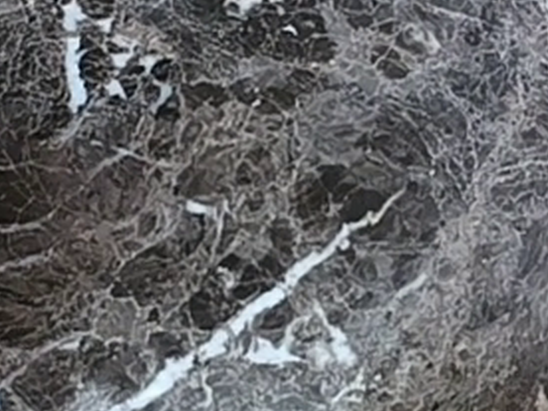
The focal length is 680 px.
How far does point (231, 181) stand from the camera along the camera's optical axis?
237 millimetres

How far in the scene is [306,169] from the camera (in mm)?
253

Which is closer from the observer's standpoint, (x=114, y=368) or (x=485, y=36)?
(x=114, y=368)

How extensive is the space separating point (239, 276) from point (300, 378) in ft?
0.14

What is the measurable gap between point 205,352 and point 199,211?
0.05 meters

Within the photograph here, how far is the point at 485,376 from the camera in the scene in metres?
0.28

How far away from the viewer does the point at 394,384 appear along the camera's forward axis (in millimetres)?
255

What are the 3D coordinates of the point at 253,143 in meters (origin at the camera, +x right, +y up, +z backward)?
(-0.007, 0.022, -0.243)

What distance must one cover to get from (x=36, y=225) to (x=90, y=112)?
4.1 centimetres

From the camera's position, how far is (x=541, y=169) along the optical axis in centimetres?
31.5

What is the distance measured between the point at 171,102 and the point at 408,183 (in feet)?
0.34

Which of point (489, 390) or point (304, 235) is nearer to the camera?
point (304, 235)

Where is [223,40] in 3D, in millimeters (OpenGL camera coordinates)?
(-19, 60, -244)

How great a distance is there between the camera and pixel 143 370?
0.695 feet

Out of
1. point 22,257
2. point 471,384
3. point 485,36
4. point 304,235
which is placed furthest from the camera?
point 485,36

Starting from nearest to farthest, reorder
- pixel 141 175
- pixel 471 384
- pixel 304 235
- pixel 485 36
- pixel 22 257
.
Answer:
1. pixel 22 257
2. pixel 141 175
3. pixel 304 235
4. pixel 471 384
5. pixel 485 36

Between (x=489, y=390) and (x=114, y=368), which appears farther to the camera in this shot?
(x=489, y=390)

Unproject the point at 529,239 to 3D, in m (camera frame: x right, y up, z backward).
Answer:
(0.119, -0.017, -0.303)

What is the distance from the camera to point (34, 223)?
0.20 metres

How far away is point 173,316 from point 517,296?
160mm

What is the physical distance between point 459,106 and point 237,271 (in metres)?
0.13

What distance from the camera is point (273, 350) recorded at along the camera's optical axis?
0.767ft

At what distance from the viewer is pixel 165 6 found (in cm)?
23.5
